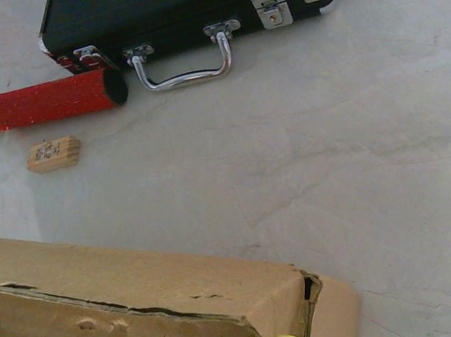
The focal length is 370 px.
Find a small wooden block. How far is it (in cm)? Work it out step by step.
Pixel: (52, 154)
Edges: (50, 141), (57, 169)
Span in the image = sqrt((57 - 50)^2 + (169 - 141)^2) = 29 px
Physical span ≈ 3.1 cm
Distance = focal length * physical span / span in the image = 370 * 3.1 / 29 = 39.6 cm
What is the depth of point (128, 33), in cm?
34.5
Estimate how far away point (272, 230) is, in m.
0.296
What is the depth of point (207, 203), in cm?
32.5
